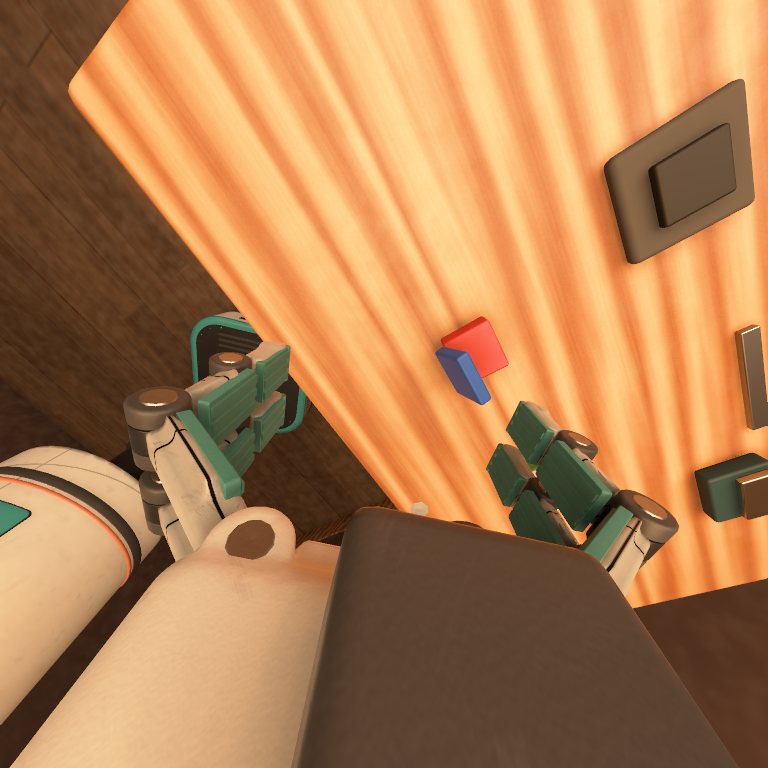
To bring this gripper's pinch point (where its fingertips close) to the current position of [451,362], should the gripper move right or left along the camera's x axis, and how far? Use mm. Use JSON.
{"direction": "right", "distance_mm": 59}

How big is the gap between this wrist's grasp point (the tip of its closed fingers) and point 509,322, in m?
0.23

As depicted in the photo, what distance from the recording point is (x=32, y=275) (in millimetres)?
1174

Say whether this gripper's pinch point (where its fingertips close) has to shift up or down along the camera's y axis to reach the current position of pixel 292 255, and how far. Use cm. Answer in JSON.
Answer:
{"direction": "up", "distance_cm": 15.4}

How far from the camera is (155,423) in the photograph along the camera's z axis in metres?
0.07

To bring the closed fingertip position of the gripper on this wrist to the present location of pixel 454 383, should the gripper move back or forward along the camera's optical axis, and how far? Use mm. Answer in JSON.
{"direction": "forward", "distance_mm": 151}

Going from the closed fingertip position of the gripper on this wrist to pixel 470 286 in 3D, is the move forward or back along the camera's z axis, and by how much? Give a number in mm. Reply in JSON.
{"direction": "forward", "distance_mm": 148}

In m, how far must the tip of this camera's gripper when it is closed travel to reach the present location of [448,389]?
0.21

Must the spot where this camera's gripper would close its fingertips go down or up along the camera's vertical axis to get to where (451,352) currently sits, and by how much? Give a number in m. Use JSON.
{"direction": "up", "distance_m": 0.046}

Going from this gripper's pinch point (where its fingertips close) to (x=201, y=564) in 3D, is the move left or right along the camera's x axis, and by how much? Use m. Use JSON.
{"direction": "left", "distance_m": 0.034}

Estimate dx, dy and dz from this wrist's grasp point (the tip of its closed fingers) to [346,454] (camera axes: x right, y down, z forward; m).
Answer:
(-0.210, 0.366, 1.324)

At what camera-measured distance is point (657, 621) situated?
0.69 meters

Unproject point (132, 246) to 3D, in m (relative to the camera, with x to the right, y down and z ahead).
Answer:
(-1.017, -0.556, 1.101)

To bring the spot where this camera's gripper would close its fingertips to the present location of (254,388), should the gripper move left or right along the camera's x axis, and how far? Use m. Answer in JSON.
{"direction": "left", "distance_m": 0.058}

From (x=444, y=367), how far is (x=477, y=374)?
4.5 cm

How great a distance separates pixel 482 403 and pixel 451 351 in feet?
0.20

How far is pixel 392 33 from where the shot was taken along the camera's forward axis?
0.726 ft

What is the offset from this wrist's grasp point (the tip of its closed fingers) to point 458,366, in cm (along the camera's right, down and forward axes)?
(6.3, -3.2, 10.7)

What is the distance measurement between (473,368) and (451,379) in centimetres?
4.7

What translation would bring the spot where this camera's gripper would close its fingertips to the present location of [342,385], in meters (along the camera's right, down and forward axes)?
(-0.061, -0.013, 0.207)
